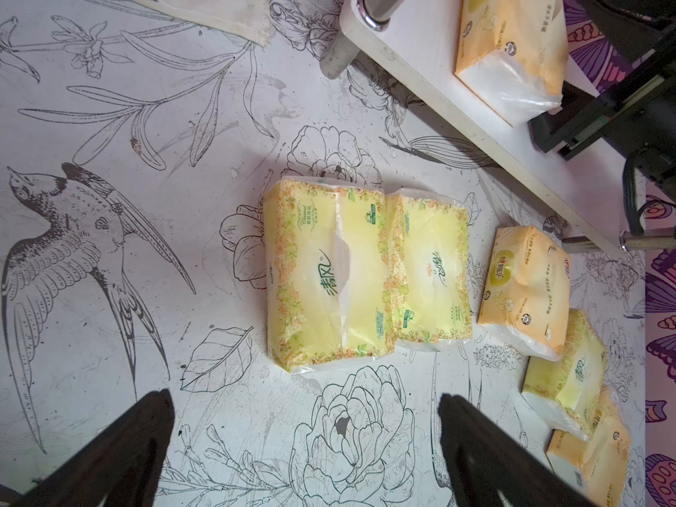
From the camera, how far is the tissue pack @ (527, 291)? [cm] 31.4
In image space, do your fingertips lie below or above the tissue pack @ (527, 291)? below
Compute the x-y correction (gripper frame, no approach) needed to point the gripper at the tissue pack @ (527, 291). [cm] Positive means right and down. (24.4, 9.3)
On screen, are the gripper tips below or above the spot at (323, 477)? above
